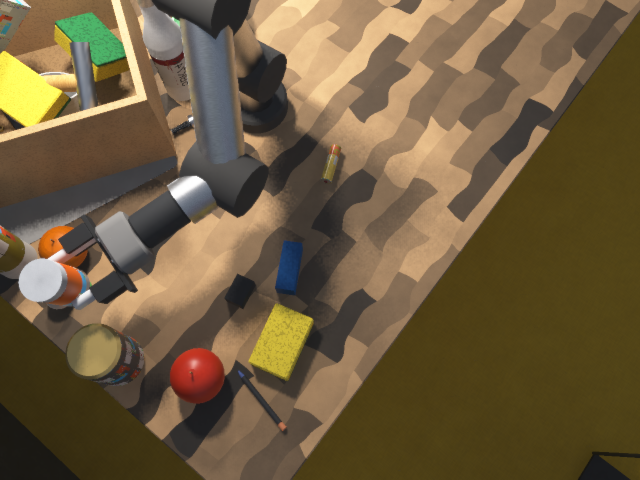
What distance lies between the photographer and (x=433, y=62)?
102.8cm

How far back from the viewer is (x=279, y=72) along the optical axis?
0.893 m

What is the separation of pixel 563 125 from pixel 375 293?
1.296m

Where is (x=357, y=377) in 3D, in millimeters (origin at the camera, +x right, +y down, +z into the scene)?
(55, 203, 851)

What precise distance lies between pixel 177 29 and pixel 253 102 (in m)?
0.157

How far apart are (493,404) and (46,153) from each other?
51.02 inches

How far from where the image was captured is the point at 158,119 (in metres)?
0.874

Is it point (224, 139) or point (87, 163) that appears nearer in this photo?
point (224, 139)

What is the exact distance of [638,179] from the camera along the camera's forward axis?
5.940 ft

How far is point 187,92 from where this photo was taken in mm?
990

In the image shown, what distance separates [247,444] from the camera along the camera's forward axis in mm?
823

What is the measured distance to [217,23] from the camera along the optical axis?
2.182ft

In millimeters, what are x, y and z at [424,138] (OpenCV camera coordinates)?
(178, -173, 979)

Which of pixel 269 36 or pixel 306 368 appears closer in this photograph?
pixel 306 368

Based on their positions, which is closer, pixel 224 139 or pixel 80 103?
pixel 224 139

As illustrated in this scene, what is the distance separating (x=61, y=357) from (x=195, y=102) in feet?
4.000

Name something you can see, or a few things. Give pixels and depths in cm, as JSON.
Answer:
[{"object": "bottle", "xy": [52, 282], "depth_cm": 69.3}, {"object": "battery", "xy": [331, 164], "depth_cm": 94.5}]

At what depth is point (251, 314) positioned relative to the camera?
884 millimetres
